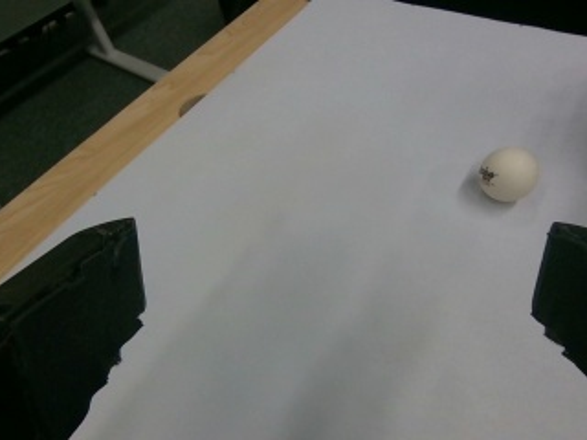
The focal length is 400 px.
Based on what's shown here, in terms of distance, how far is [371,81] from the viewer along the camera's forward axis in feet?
1.33

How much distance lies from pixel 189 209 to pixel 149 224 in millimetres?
35

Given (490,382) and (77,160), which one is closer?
(490,382)

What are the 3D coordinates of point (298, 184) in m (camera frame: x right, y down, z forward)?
(0.004, -0.030, 0.337)

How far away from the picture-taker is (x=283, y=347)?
25.7cm

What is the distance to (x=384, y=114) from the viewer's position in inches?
14.75

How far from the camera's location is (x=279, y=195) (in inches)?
13.06

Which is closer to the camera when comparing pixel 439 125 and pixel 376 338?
pixel 376 338

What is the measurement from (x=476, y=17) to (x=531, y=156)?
25.9 cm

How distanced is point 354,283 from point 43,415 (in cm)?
23.0

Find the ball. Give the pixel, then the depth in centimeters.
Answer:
[507, 173], 27.6 centimeters

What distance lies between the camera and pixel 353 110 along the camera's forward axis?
0.38 metres

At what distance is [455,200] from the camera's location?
0.31m

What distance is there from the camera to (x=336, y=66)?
1.406 ft

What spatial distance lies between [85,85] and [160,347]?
5.522 feet

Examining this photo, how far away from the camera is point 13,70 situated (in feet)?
5.75

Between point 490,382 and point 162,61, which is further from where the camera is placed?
point 162,61

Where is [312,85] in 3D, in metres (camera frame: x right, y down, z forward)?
(0.020, -0.140, 0.413)
